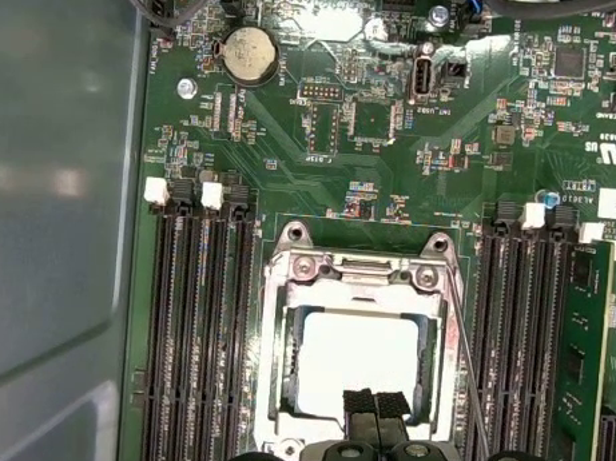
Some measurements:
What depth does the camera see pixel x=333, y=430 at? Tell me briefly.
Around 7.9 inches.
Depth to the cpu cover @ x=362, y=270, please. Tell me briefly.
7.8 inches from the camera.
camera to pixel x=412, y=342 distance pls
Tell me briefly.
Estimated at 7.7 inches.
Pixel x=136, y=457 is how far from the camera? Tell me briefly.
Maybe 8.4 inches.
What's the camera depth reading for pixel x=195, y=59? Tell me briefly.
Pixel x=195, y=59 sits about 8.1 inches away.
